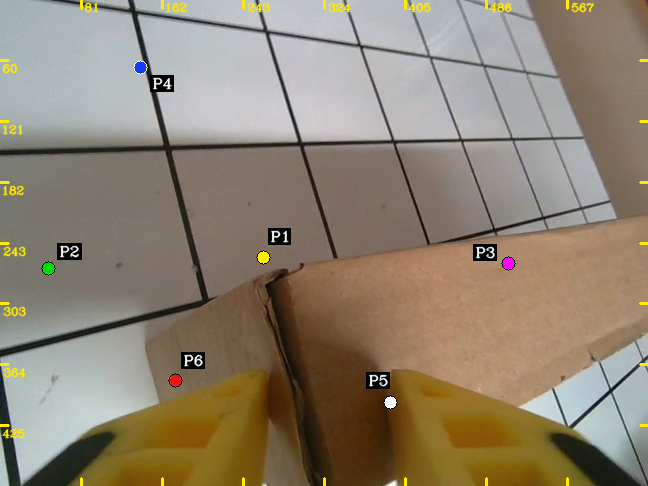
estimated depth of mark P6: 17.4 cm
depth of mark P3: 13.4 cm
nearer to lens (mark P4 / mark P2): mark P2
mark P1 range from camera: 26.3 cm
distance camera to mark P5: 8.6 cm
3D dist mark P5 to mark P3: 7.3 cm
